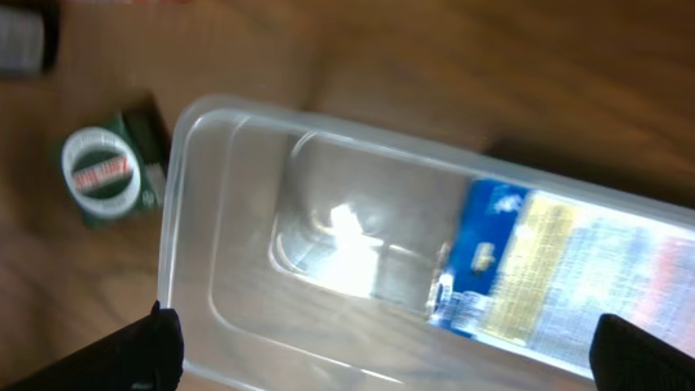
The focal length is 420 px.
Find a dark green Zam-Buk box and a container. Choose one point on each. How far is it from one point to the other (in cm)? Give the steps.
Dark green Zam-Buk box: pixel (116, 151), depth ≈ 26.1 cm
Container: pixel (316, 200), depth ≈ 27.4 cm
Difference in the image plane ≈ 12.9 cm
Depth difference = 27.4 - 26.1 = 1.3 cm
Distance = sqrt(difference in the image plane^2 + depth difference^2) = sqrt(12.9^2 + 1.3^2) = 13.0 cm
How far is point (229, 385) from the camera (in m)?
0.320
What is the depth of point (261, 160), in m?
0.273
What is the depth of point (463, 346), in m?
0.281
